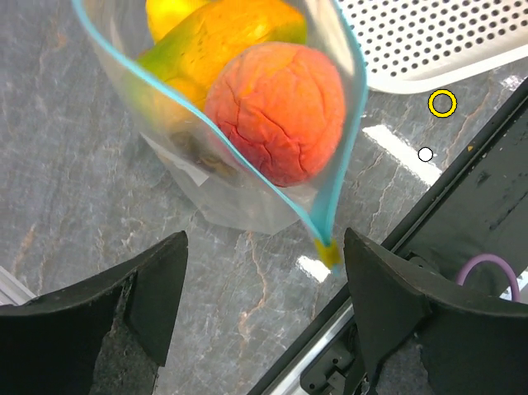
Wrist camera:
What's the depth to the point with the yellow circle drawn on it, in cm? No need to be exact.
35 cm
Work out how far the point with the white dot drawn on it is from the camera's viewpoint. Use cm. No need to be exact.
35 cm
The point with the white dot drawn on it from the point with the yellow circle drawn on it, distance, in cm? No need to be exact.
6 cm
